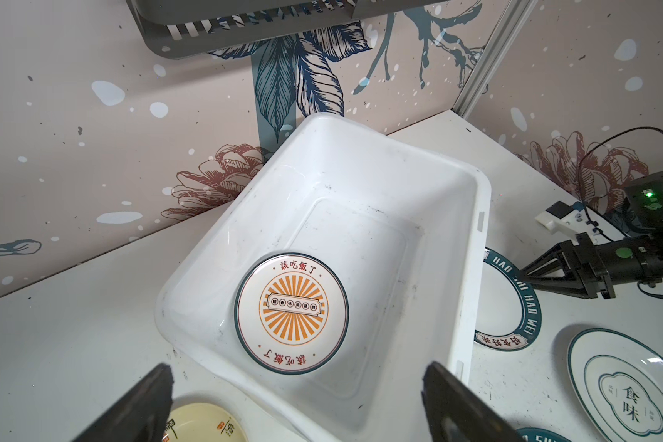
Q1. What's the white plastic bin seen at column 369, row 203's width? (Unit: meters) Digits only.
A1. 0.320

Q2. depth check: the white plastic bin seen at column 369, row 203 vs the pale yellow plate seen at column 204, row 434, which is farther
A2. white plastic bin

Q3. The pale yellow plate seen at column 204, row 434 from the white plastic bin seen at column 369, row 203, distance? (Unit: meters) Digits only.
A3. 0.456

